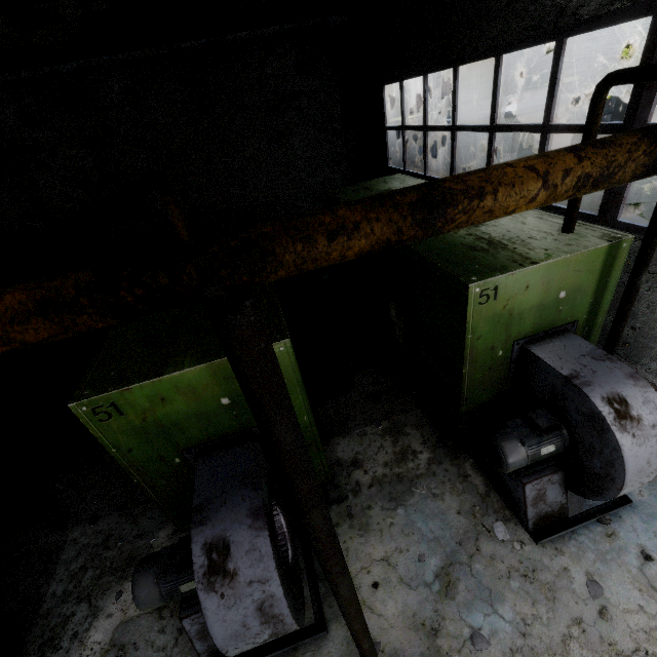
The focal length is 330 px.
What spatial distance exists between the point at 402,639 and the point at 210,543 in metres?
2.41

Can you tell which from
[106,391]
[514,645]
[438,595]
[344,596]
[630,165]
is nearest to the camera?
[630,165]

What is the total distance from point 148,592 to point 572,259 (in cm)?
548

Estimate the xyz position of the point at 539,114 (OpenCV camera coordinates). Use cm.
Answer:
(828, -840, 1289)

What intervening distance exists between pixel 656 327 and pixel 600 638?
12.6 feet

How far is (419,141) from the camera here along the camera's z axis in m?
15.8

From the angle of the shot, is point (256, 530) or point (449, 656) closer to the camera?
point (256, 530)

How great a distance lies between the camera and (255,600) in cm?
270

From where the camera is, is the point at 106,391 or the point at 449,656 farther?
the point at 449,656

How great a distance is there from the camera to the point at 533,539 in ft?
13.2

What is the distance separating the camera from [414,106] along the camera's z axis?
70.6m

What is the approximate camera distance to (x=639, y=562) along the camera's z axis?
3668 mm

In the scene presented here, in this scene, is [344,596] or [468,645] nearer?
[344,596]

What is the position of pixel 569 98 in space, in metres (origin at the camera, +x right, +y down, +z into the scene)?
(9.36, -8.96, 12.77)

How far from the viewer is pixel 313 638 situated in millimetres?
3598

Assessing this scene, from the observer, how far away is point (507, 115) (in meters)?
12.5

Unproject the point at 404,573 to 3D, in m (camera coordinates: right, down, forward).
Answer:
(0.92, 2.95, 3.96)

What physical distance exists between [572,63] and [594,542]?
17.5m

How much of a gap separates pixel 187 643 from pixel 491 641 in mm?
3338

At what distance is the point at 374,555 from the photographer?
4164 millimetres

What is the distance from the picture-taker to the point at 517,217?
4.66 m

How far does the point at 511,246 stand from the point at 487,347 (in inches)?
48.7

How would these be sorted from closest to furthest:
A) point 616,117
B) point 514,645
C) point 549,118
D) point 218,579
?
point 218,579, point 514,645, point 549,118, point 616,117
